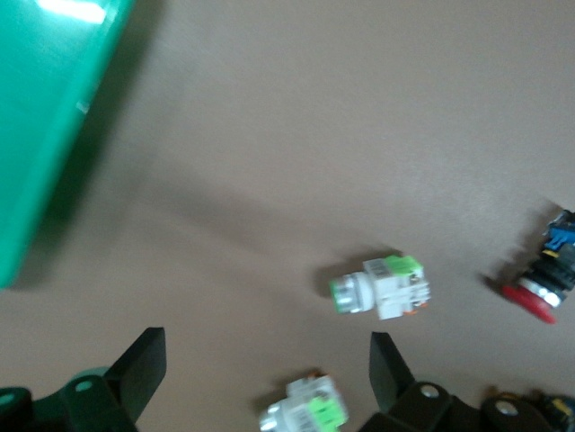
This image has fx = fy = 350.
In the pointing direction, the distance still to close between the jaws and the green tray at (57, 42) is 0.072m.
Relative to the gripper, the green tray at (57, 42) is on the left.
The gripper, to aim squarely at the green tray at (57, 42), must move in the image up.
